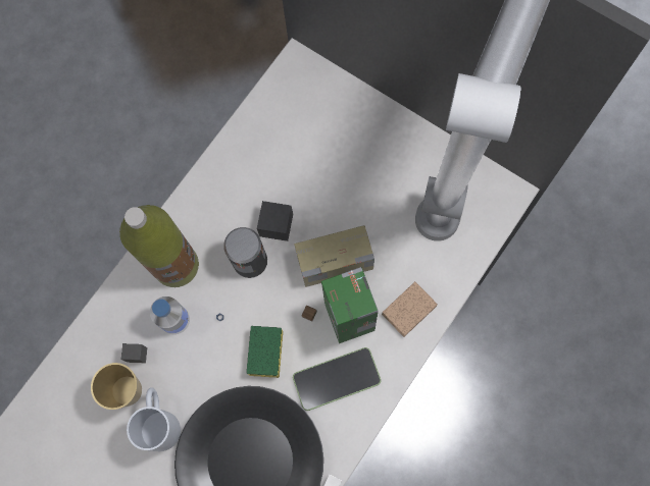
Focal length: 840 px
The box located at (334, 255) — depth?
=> 149 cm
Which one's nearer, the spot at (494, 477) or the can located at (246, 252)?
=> the can located at (246, 252)
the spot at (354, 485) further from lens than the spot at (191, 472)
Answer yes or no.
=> yes
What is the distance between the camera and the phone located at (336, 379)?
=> 150 cm
